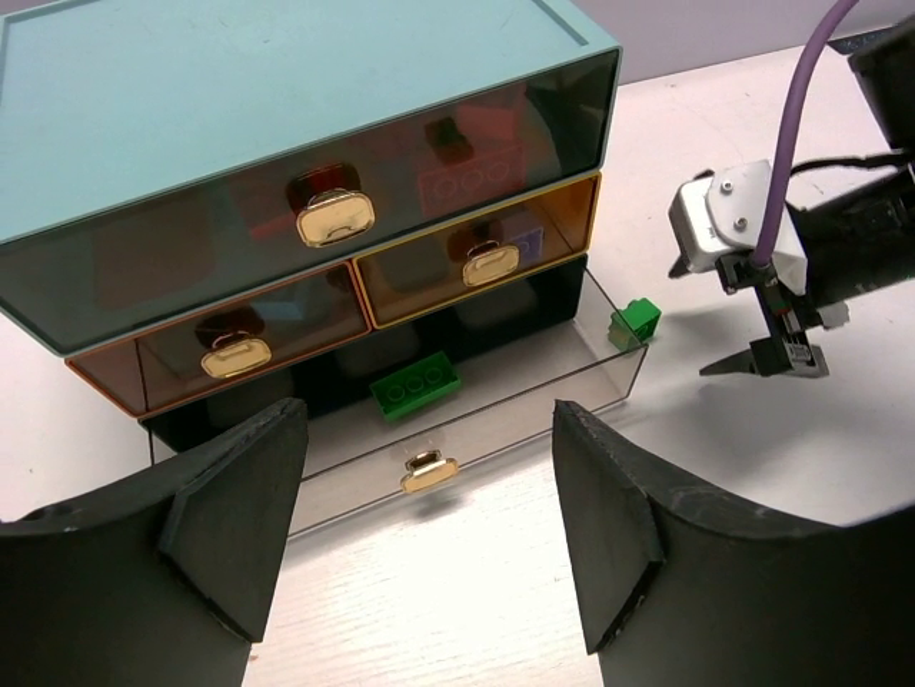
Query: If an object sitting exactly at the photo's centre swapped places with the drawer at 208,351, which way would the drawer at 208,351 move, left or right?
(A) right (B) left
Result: (A)
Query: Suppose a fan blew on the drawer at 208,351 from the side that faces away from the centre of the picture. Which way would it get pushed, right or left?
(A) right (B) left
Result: (A)
